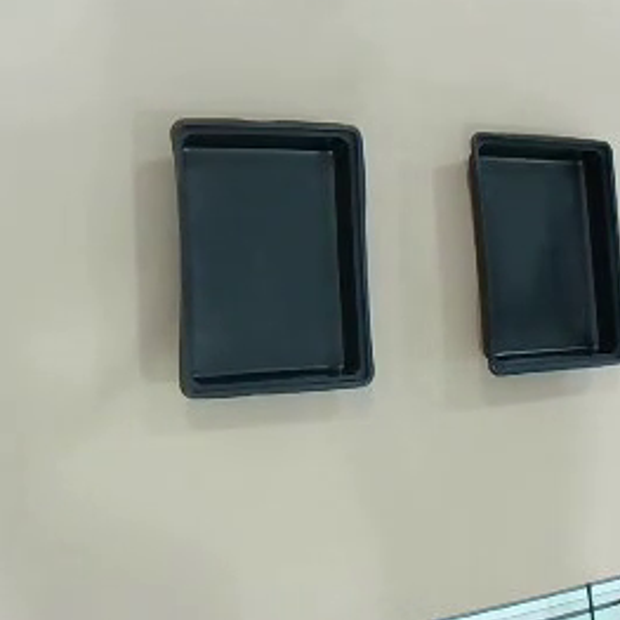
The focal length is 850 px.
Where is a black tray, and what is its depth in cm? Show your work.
Pixel: (269, 189)
Edge pixels: (183, 259), (365, 254)
Size in the image = sqrt((365 - 183)^2 + (259 - 254)^2) = 182 px
True size: about 13.0 cm
Depth = focal length * true size / size in the image = 850 * 13.0 / 182 = 60.7 cm
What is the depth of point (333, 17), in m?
0.608
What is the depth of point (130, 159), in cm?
56.2
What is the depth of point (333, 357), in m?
0.624
